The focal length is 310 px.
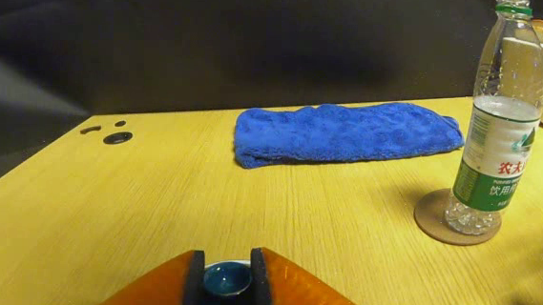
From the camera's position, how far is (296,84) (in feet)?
1.746

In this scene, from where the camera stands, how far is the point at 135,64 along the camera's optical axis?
0.487 m

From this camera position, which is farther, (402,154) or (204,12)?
(204,12)

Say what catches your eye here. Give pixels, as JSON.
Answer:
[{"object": "water bottle", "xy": [497, 147]}]

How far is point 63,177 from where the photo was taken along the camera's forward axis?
0.364m

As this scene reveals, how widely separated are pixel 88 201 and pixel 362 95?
0.493m

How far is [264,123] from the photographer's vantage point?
17.95 inches

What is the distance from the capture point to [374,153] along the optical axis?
1.226ft

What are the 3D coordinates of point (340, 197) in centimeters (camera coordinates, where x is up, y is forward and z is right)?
(-5.5, 31.6, 7.3)

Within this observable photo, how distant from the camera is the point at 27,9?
1.221 ft

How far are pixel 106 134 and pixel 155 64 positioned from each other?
176 millimetres

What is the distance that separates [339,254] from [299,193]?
0.102 m

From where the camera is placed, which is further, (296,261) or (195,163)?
(195,163)

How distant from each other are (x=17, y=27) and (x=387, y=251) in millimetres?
712

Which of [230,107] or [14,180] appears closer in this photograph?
[14,180]

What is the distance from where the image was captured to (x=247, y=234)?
273 mm

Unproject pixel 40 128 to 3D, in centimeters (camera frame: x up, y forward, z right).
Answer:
(4.7, 54.1, -51.3)

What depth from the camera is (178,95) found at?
0.538 metres
